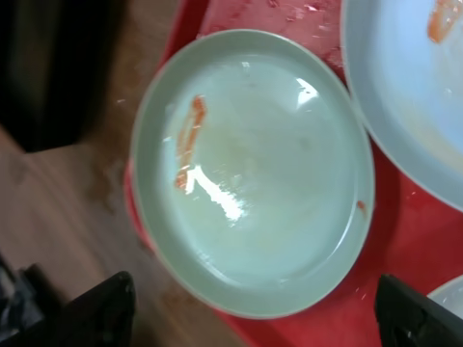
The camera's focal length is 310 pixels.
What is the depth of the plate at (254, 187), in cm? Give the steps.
Real size ≈ 18.5 cm
Edge pixels: (242, 30), (263, 317)
Size in the image = √((263 − 242)² + (317 − 30)²) = 288 px
Distance = focal length × real size ÷ size in the image = 310 × 18.5 ÷ 288 = 19.9 cm
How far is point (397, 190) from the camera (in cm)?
17.2
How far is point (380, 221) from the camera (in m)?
0.179
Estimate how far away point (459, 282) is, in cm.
15.8
